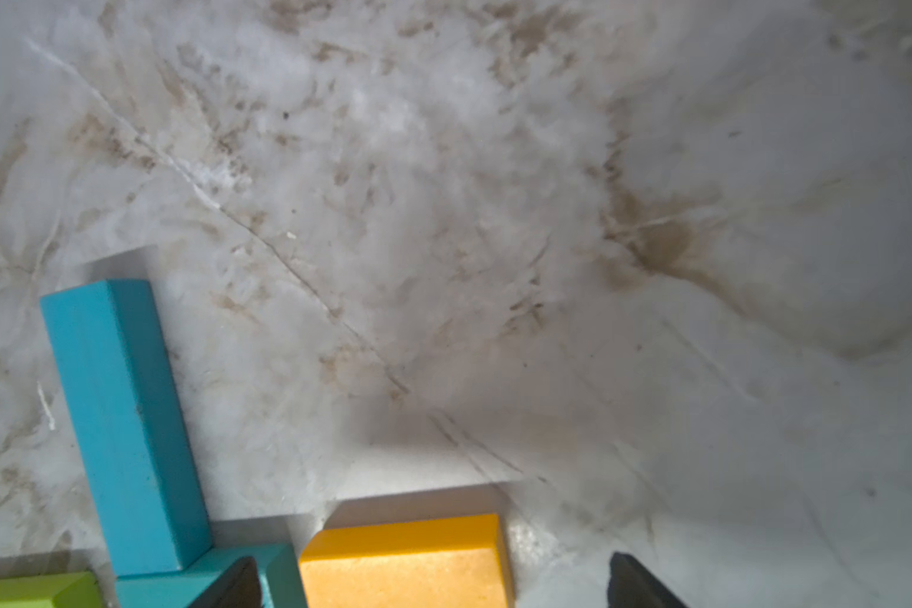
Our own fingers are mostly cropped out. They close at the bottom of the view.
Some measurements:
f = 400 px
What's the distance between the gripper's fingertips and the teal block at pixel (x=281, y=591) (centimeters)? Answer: 6.2
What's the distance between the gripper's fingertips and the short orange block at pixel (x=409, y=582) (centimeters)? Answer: 2.0
